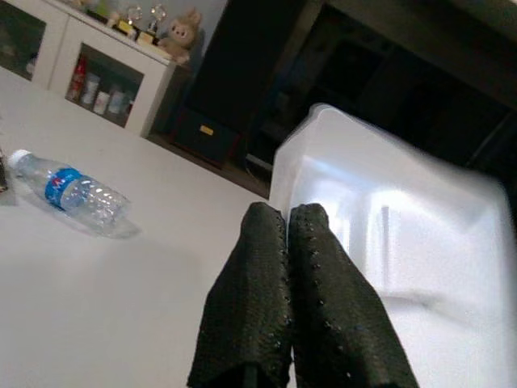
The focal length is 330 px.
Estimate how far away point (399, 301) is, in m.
0.118
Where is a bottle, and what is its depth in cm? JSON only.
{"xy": [86, 200], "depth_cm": 38.3}
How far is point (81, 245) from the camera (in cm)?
35.1
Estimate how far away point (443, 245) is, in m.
0.135
